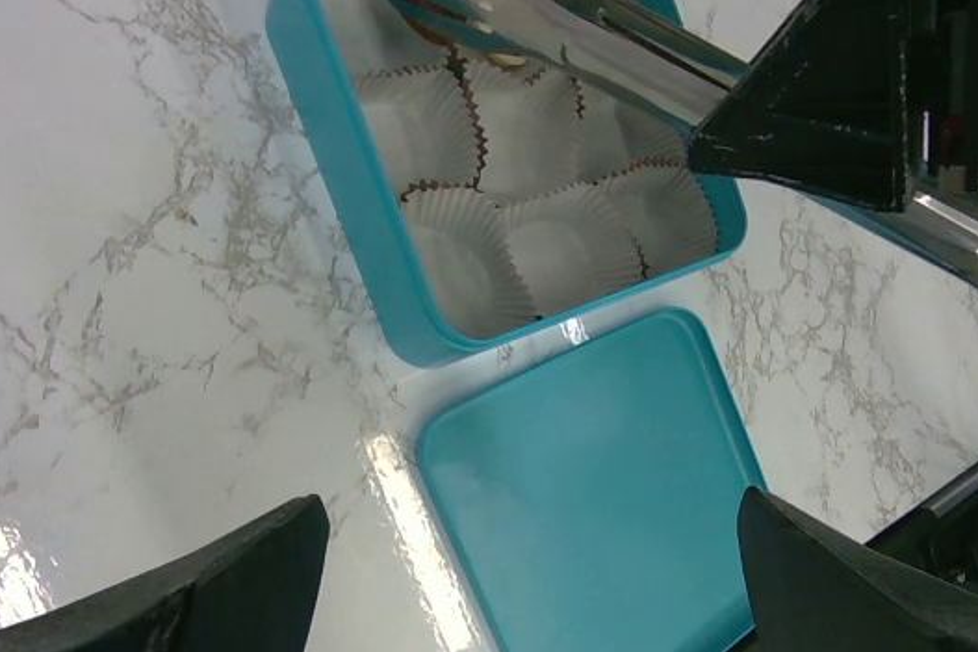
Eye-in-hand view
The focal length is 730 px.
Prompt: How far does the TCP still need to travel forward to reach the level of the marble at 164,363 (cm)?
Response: 12.1 centimetres

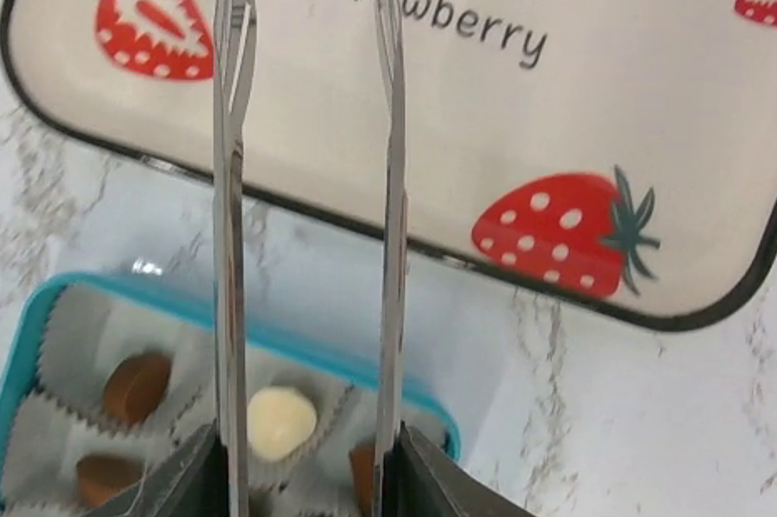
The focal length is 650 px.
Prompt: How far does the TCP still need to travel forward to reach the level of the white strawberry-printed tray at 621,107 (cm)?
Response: 19.1 centimetres

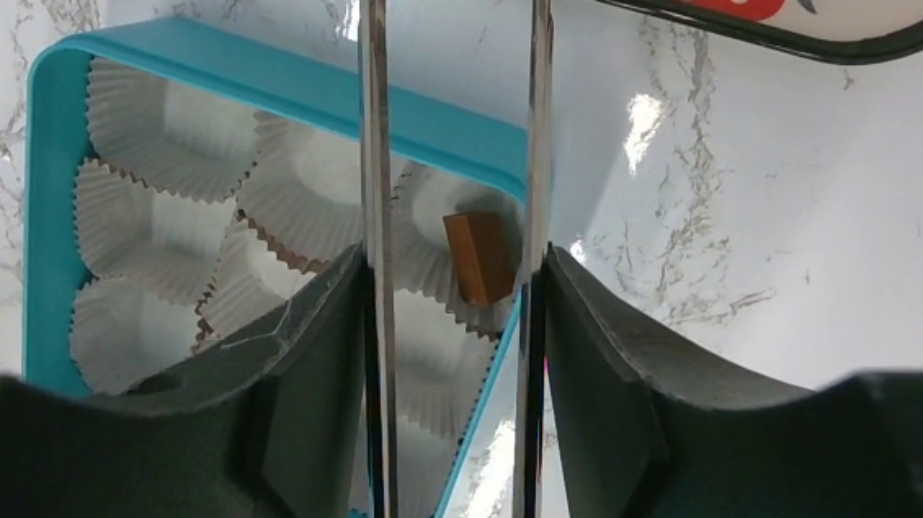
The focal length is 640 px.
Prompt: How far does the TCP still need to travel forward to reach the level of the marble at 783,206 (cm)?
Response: 6.6 centimetres

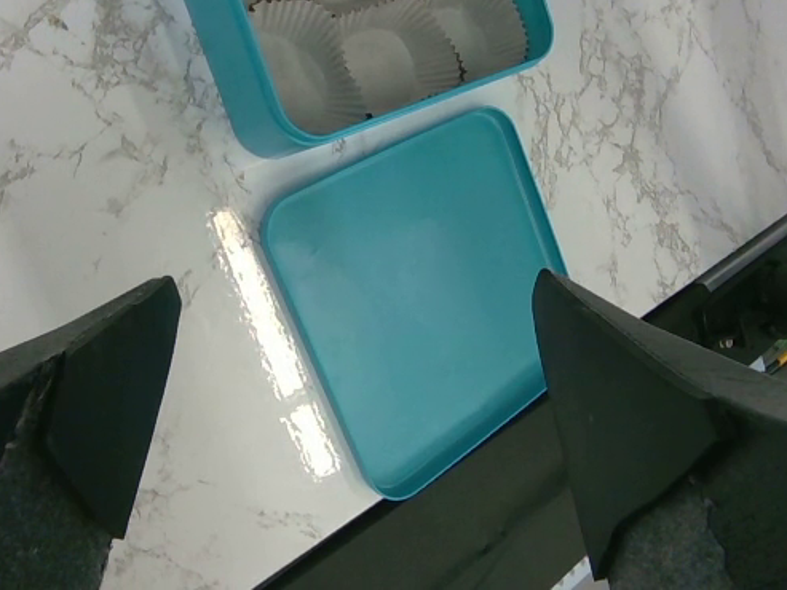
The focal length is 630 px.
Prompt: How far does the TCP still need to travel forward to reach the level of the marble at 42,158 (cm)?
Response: 11.7 centimetres

